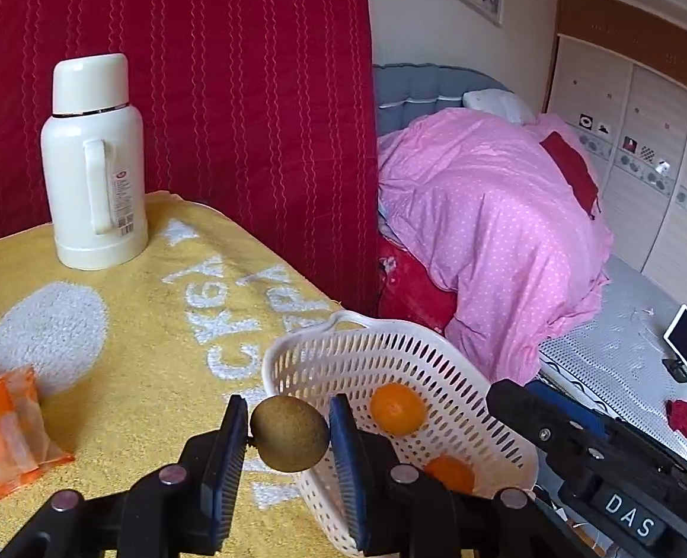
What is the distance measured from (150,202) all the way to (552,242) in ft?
3.214

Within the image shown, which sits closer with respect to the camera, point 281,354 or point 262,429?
point 262,429

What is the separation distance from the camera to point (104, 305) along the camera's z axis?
0.301m

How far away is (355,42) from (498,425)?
1143 millimetres

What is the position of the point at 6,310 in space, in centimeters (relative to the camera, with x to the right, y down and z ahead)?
(-34.8, 2.4, 25.9)

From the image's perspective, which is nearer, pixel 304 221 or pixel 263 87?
pixel 263 87

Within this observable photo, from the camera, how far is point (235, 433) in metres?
0.092

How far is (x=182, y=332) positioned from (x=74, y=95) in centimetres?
27.2

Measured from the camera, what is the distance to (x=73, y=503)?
0.168ft

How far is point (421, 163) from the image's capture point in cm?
131.0

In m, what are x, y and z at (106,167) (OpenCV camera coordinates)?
(-0.219, -0.112, 0.281)

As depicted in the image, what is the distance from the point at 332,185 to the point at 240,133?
1.073ft

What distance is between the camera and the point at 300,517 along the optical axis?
0.197 metres

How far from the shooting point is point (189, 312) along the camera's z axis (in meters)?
0.327

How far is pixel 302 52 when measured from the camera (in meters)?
0.887

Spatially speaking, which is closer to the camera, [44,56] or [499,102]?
[44,56]

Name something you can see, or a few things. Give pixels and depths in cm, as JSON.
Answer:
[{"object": "orange plastic packet", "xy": [6, 430], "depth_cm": 13.3}, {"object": "white thermos", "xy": [94, 163], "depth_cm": 26.8}, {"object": "brown kiwi", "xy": [290, 442], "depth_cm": 10.7}, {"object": "white perforated basket", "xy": [351, 348], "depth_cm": 26.1}]

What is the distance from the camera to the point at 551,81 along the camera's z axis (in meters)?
2.914
